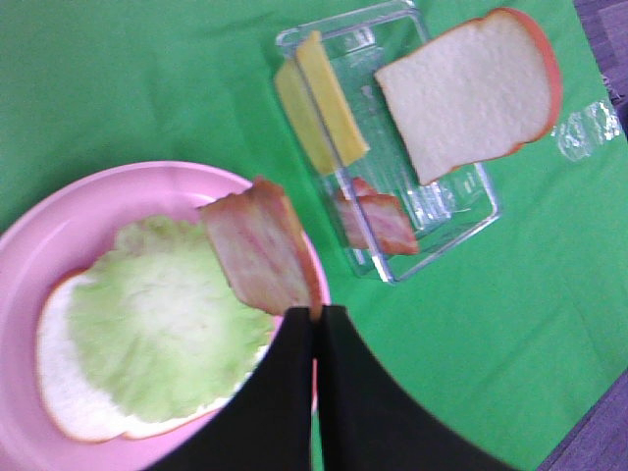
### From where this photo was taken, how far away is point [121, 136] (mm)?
Approximately 316 millimeters

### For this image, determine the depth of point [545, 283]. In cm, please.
Approximately 49.3 centimeters

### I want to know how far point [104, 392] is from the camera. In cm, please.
Approximately 26.4 centimeters

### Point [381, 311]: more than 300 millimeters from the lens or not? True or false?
True

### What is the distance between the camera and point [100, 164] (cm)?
Approximately 30.7 centimeters

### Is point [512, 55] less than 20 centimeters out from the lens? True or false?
False

